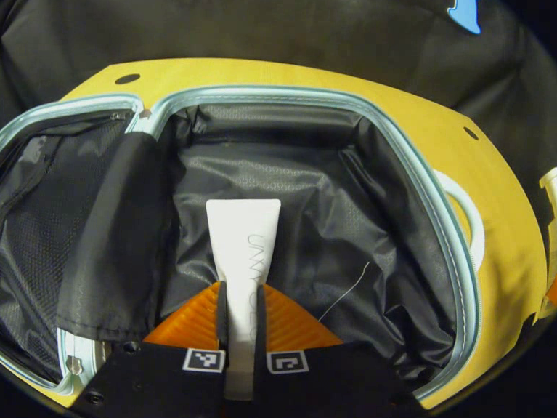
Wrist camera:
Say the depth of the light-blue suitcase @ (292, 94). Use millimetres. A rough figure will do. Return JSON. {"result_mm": 202}
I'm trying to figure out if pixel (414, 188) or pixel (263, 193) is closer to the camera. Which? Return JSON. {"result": "pixel (414, 188)"}
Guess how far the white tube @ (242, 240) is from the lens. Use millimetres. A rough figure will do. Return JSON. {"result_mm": 154}
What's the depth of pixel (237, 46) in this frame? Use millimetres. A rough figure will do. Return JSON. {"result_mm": 403}
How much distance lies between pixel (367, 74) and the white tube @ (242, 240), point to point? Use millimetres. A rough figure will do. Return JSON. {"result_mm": 577}
